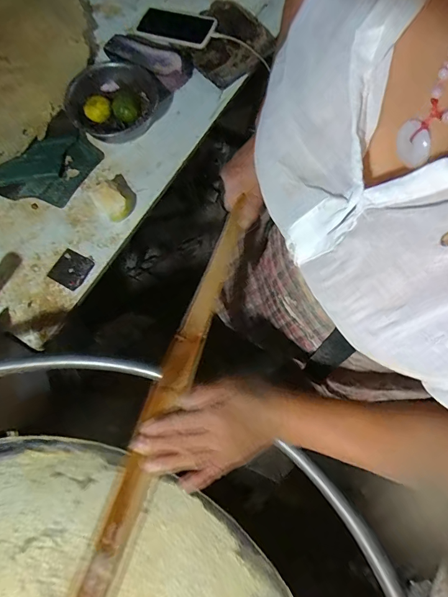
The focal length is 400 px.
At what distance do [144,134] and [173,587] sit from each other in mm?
688

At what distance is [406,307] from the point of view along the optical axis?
0.716ft

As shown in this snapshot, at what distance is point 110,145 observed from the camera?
741 mm

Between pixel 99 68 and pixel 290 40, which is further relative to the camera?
pixel 99 68

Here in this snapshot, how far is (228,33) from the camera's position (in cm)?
78.8

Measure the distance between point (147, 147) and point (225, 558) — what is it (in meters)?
0.651

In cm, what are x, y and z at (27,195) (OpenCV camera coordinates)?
(-35.8, -18.9, 71.4)

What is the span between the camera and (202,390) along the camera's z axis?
1.400 feet

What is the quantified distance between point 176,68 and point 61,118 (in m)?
0.243

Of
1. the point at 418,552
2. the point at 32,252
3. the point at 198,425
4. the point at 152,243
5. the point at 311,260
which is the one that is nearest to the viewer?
the point at 311,260

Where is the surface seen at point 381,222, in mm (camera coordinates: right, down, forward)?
(86, -41, 216)

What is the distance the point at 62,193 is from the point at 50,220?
0.179 ft

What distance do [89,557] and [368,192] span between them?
42.2 cm

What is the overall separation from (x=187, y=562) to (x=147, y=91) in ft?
2.446

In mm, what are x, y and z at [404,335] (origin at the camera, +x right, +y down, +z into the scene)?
(103, 21, 229)

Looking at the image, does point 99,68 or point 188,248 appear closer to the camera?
point 99,68

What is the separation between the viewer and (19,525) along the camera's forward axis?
0.413m

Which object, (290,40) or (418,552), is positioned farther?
(418,552)

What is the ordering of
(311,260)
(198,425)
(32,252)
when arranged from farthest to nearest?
(32,252)
(198,425)
(311,260)

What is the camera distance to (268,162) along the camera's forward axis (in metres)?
0.275

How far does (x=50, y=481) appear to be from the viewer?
0.427 meters

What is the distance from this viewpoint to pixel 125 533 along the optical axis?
15.93 inches

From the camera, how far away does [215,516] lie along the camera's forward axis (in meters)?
0.420
